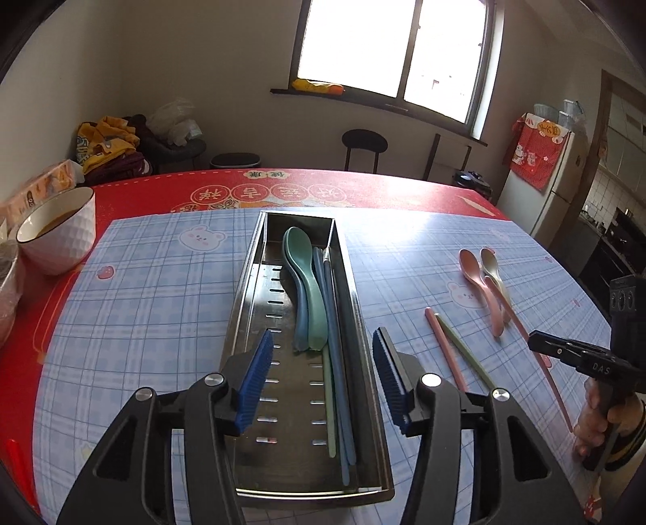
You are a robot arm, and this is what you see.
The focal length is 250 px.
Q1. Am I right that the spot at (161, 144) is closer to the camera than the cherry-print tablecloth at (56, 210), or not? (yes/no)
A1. Not in this picture.

